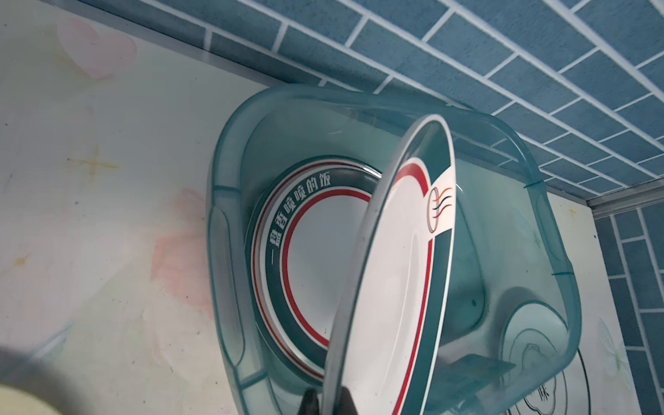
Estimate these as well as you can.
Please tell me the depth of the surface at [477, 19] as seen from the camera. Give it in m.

roughly 0.280 m

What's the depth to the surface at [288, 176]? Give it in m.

roughly 0.260 m

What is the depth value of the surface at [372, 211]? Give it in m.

roughly 0.098 m

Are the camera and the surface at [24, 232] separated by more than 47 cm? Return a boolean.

false

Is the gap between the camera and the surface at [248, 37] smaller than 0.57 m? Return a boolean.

true

